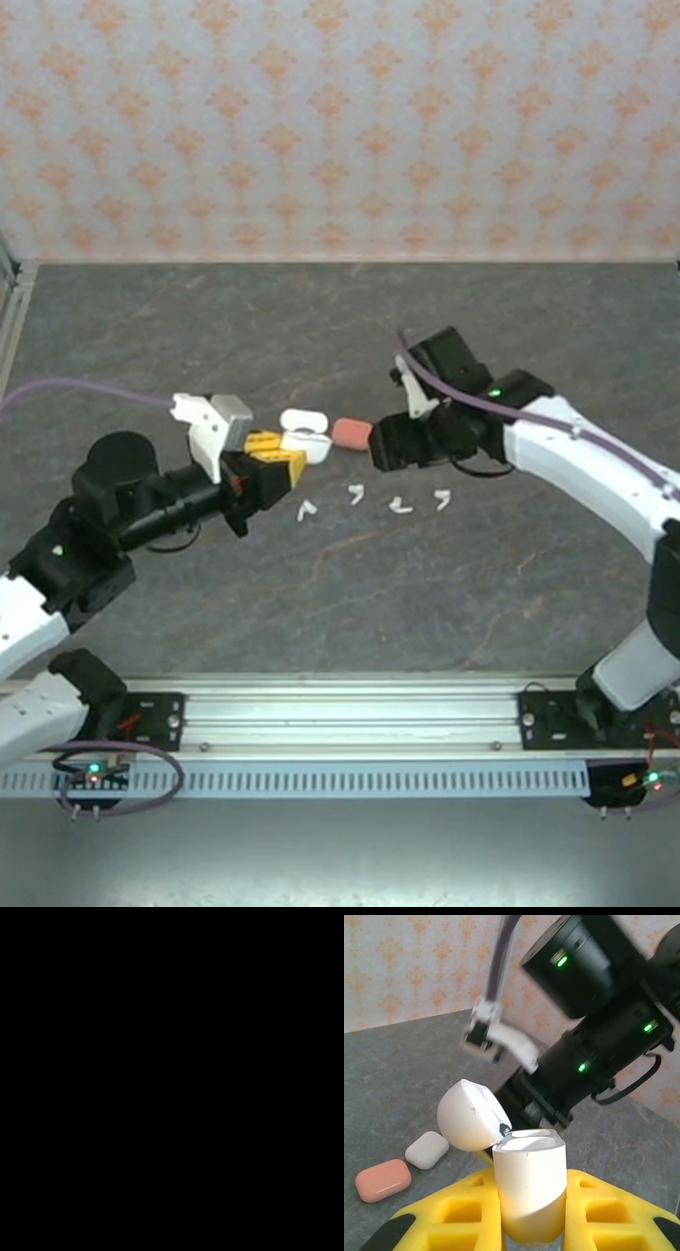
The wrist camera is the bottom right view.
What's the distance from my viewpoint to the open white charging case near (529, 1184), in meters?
I'd estimate 0.072 m.
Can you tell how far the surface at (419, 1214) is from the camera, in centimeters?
Close to 7.0 cm.
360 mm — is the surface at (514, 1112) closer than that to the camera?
yes
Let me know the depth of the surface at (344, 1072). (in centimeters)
50.6 cm, roughly.
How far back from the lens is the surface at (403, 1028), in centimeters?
Depth: 67.1 cm.
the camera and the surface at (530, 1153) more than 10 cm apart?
no
